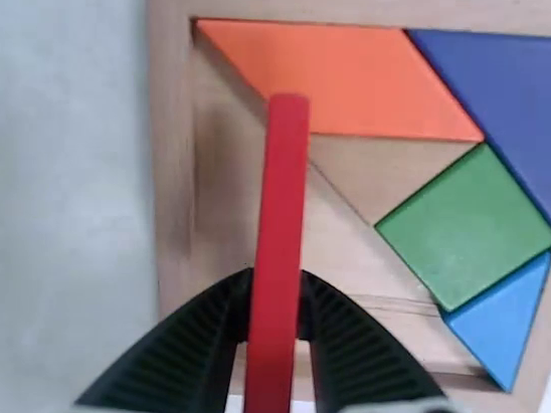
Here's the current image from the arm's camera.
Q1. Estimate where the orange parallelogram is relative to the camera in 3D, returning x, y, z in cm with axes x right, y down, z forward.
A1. (1.5, -3.5, 10.9)

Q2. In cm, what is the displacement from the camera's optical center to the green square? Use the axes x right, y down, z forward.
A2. (4.8, 0.3, 12.1)

